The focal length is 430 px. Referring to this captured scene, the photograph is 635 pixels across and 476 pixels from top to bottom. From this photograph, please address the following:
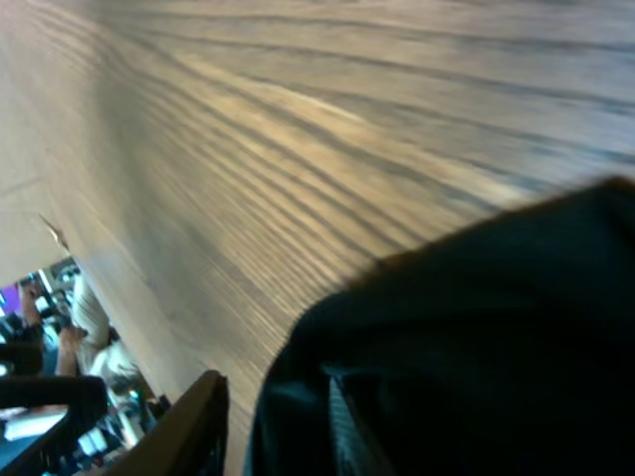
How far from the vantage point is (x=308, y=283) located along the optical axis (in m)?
0.120

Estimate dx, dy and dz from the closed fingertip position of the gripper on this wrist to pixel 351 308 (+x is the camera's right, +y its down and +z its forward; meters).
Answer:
(0.017, -0.017, 0.010)

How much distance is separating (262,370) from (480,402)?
0.103 metres

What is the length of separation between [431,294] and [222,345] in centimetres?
13.5

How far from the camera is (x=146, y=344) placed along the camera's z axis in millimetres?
353

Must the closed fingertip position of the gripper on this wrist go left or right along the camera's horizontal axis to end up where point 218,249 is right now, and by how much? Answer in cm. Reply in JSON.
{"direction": "left", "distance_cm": 2.8}

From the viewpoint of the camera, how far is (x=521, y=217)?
0.224ft

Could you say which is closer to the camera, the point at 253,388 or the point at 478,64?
the point at 478,64

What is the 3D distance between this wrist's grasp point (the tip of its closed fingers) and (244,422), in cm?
14.0

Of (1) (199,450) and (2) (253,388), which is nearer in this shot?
(1) (199,450)

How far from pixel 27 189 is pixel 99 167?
517mm

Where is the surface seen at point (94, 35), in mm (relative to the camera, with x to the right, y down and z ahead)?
(-97, -89, 177)

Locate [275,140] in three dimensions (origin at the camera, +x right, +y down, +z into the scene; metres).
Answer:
(-0.011, -0.024, 0.108)

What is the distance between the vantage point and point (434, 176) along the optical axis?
77 millimetres

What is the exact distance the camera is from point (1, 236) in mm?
650

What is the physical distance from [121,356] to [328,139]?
1908mm

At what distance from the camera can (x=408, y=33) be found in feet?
0.229

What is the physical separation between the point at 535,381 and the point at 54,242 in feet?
2.698

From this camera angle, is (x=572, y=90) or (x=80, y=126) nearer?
(x=572, y=90)

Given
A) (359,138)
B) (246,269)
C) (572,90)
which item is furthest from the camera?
(246,269)

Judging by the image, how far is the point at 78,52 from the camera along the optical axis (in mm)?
203

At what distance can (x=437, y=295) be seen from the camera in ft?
0.280

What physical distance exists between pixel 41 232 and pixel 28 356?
56.8 cm

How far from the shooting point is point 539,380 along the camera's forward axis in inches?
2.99

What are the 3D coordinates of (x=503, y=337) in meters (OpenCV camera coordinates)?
(0.033, 0.018, 0.079)

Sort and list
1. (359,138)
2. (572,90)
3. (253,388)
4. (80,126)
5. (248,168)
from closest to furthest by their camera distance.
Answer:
(572,90) → (359,138) → (248,168) → (253,388) → (80,126)

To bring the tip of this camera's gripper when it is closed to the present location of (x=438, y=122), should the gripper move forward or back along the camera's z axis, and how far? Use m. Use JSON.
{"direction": "back", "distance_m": 0.022}
